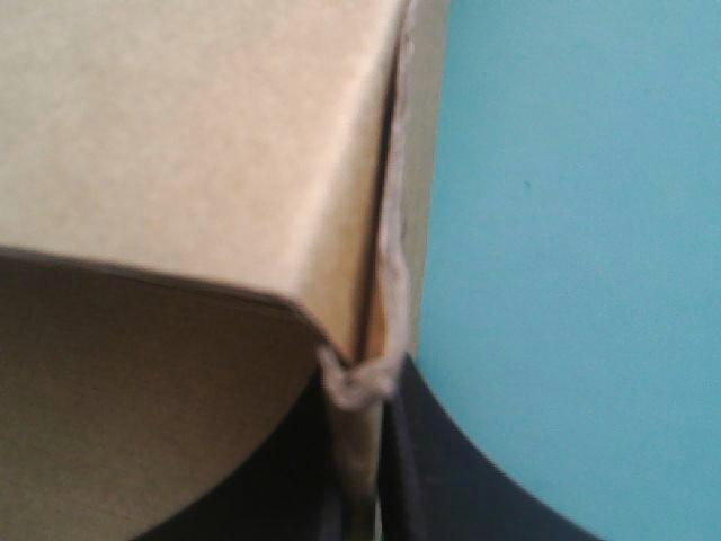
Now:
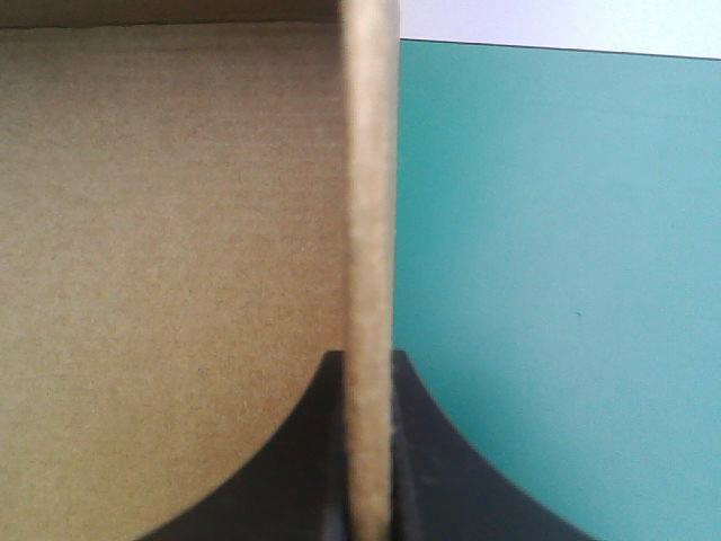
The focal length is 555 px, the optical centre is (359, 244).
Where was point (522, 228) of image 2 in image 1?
[455, 86]
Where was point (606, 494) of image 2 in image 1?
[547, 395]
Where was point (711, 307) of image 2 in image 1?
[676, 177]
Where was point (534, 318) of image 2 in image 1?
[465, 188]
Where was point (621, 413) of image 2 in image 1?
[567, 297]
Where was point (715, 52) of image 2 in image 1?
out of view
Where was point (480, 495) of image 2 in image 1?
on the gripper
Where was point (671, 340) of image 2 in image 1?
[630, 214]
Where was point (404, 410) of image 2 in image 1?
on the gripper
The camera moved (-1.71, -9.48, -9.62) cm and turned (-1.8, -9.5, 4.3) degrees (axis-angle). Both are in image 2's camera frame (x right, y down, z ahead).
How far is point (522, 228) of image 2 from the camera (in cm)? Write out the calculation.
Same point in image 1: (455, 86)
Lens distortion: small
Without the rotation = (455, 86) rotated by (1.8, 9.5, -4.3) degrees = (541, 49)
Parallax in y = 49 - 228 = -179 px
Pixels from centre = 49 - 244 = -195 px
Depth = (focal length × move down - pixels from centre × move ahead) / parallax = (555 × (-9.48) - (-195) × (-9.62)) / (-179) = (-5261.4 - 1875.9) / (-179) = -7137.3 / (-179) = 39.9 cm
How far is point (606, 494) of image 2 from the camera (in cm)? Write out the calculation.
Same point in image 1: (547, 395)
Lens distortion: small
Without the rotation = (547, 395) rotated by (1.8, 9.5, -4.3) degrees = (666, 368)
Parallax in y = 368 - 494 = -126 px
Pixels from centre = 368 - 244 = 124 px
Depth = (focal length × move down - pixels from centre × move ahead) / parallax = (555 × (-9.48) - 124 × (-9.62)) / (-126) = (-5261.4 - (-1192.88)) / (-126) = -4068.52 / (-126) = 32.3 cm
